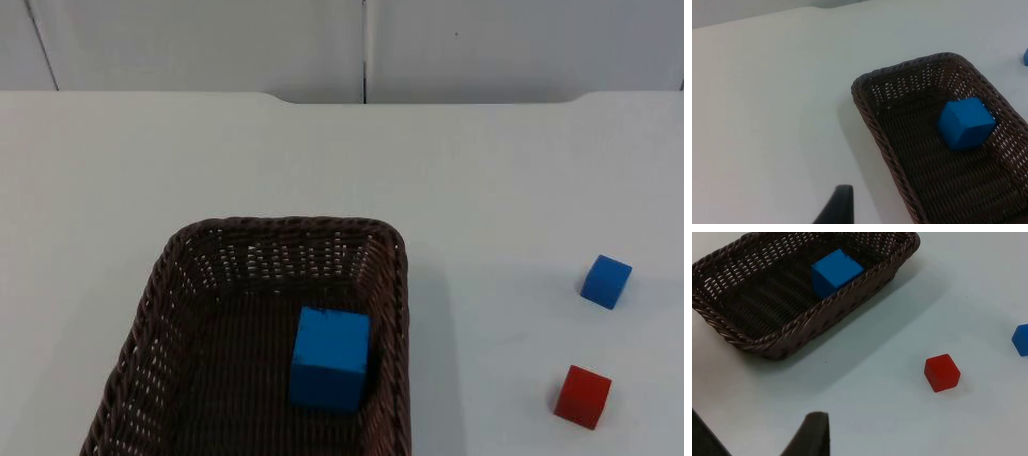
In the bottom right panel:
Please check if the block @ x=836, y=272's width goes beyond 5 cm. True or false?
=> true
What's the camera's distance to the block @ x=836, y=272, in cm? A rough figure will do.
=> about 50 cm
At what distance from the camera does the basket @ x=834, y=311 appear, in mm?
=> about 472 mm
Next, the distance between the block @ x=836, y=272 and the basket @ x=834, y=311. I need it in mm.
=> about 56 mm
